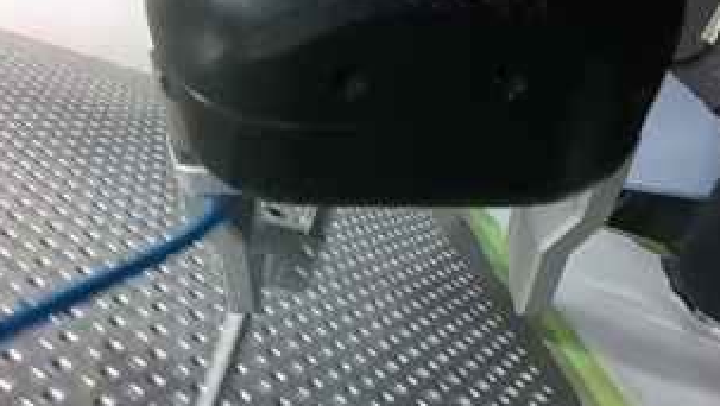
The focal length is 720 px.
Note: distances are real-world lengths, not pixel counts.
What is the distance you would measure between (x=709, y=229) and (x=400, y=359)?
543mm

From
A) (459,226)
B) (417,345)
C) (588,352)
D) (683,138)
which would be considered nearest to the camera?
(417,345)

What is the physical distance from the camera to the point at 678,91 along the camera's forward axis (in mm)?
1194

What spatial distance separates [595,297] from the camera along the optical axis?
25.37 inches

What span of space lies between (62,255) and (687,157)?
2.852ft

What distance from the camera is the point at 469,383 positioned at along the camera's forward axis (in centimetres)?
41.6

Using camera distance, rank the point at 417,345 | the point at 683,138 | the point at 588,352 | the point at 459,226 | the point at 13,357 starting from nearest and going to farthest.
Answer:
the point at 13,357, the point at 417,345, the point at 588,352, the point at 459,226, the point at 683,138

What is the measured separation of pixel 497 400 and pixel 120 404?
0.712 feet

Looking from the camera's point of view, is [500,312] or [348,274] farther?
[500,312]

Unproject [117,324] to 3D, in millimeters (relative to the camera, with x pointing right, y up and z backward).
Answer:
(-118, -59, -346)

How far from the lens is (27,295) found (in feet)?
1.101

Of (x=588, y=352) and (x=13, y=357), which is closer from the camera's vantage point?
(x=13, y=357)

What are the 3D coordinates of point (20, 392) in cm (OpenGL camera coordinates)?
(-13.4, -7.5, -27.7)

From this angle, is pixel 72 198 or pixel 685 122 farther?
pixel 685 122

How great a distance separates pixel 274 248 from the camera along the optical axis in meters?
0.209

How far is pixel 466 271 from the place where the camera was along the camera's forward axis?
0.578m

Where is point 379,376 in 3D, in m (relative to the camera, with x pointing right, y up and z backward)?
(0.011, -0.095, -0.390)

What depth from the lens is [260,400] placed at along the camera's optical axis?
1.080ft

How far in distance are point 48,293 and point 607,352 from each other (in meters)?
0.395

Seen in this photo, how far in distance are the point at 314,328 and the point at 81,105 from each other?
30.9 centimetres

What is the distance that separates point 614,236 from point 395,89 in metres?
0.856

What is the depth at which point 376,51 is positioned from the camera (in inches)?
3.06

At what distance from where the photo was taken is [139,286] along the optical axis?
1.240 feet
